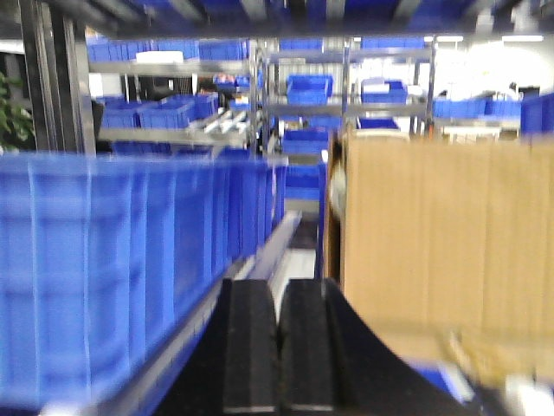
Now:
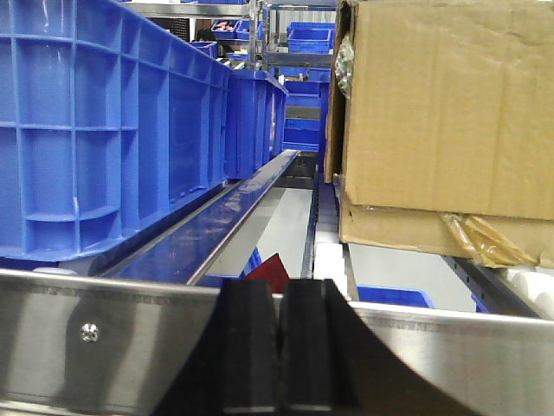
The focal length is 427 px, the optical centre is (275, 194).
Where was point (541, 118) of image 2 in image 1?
[524, 250]
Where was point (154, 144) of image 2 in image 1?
[160, 264]
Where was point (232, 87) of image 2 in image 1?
[234, 174]
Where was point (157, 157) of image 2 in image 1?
[162, 275]
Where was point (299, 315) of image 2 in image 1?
on the gripper
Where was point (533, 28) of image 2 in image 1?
[511, 168]
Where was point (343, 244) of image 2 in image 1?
hidden
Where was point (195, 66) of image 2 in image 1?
[199, 175]
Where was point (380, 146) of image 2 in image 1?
[374, 270]
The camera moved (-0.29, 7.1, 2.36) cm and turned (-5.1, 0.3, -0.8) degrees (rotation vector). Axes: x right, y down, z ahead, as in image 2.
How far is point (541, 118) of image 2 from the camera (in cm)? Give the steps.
Match in image 1: (524, 250)
Lens distortion: small
Corrected for the turn = (524, 250) rotated by (5.1, -0.3, 0.8) degrees = (519, 215)
Shift in y = 215 - 118 = 97 px
Pixels from centre = 215 - 194 = 21 px
Depth = (focal length * move down - pixels from centre * move ahead) / shift = (427 * 7.1 - 21 * 2.36) / 97 = (3031.7 - 49.56) / 97 = 2982.14 / 97 = 30.7 cm
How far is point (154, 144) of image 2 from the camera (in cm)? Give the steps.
Match in image 1: (160, 264)
Lens distortion: small
Corrected for the turn = (160, 264) rotated by (5.1, -0.3, 0.8) degrees = (158, 224)
Shift in y = 224 - 144 = 80 px
Pixels from centre = 224 - 194 = 30 px
Depth = (focal length * move down - pixels from centre * move ahead) / shift = (427 * 7.1 - 30 * 2.36) / 80 = (3031.7 - 70.8) / 80 = 2960.9 / 80 = 37.0 cm
